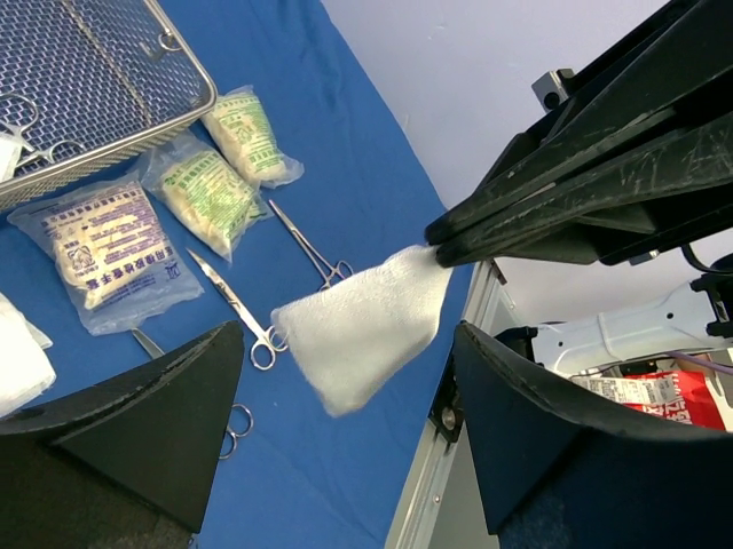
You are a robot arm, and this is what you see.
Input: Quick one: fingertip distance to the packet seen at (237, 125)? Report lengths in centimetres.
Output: approx 36.9 cm
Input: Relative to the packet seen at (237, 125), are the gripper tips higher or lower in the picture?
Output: lower
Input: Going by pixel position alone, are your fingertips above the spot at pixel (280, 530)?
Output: yes
